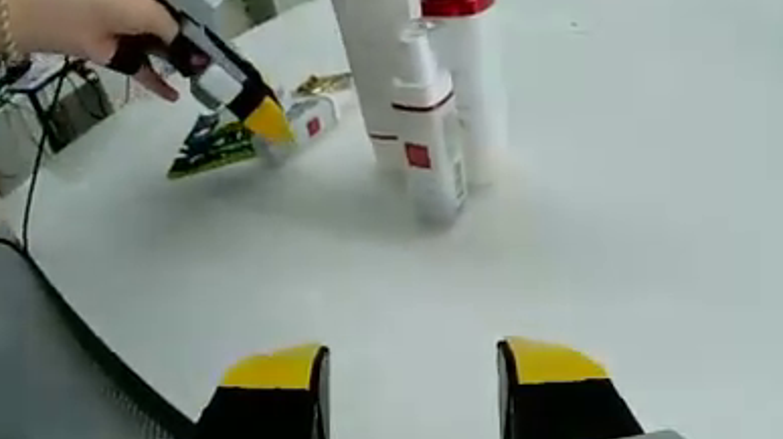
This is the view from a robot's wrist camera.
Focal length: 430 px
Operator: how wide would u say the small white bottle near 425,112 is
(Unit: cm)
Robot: ~3.3 cm
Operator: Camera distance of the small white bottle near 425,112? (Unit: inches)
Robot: ~8.7 in
